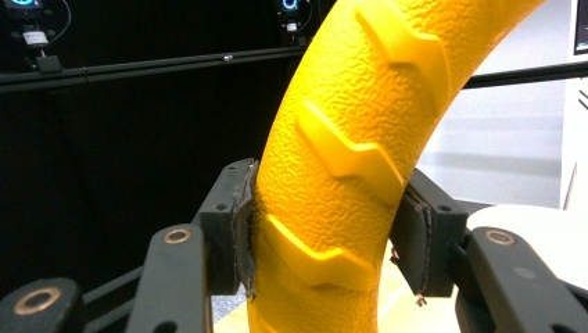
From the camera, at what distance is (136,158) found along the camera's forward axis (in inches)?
38.64

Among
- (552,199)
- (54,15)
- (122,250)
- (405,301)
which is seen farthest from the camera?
(552,199)

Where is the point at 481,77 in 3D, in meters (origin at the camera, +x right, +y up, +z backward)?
(0.612, 0.290, -0.972)

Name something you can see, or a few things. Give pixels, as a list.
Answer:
- yellow ring [347, 188]

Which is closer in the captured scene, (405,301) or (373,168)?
(373,168)

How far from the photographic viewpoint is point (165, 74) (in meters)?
0.98

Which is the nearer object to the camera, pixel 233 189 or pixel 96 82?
pixel 233 189

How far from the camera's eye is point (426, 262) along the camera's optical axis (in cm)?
7.3

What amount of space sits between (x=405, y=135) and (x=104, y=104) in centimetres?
104.0

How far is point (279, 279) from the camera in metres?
0.08

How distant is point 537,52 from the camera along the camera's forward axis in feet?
4.12

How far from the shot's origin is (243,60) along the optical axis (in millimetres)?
1101

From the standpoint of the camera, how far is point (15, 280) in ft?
2.60

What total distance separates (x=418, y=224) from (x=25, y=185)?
1050 millimetres

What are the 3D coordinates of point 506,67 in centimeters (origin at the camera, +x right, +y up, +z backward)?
(95.3, 44.2, -133.6)

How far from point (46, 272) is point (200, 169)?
20.94 inches

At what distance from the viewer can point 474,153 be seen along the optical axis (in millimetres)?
1572

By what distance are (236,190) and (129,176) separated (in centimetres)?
103.3
